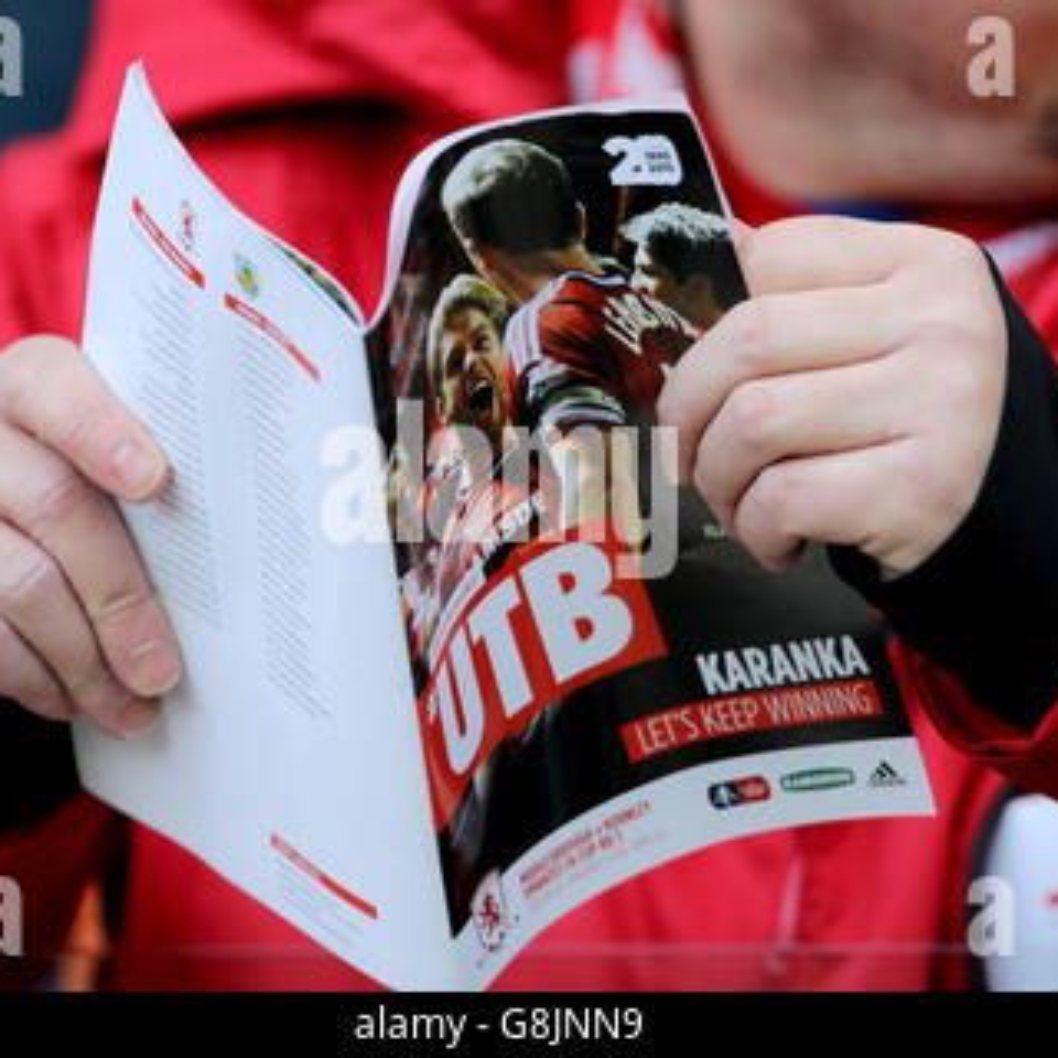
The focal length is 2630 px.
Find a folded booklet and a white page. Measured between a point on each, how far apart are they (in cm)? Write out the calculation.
Folded booklet: at (461, 550), depth: about 71.8 cm
White page: at (256, 570), depth: about 73.5 cm
Difference across the image: about 5.8 cm
Depth difference = 73.5 - 71.8 = 1.7 cm
Total distance = sqrt(difference across the image^2 + depth difference^2) = sqrt(5.8^2 + 1.7^2) = 6.0 cm
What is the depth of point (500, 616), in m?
0.714
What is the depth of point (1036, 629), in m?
0.690
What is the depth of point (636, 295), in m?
0.702
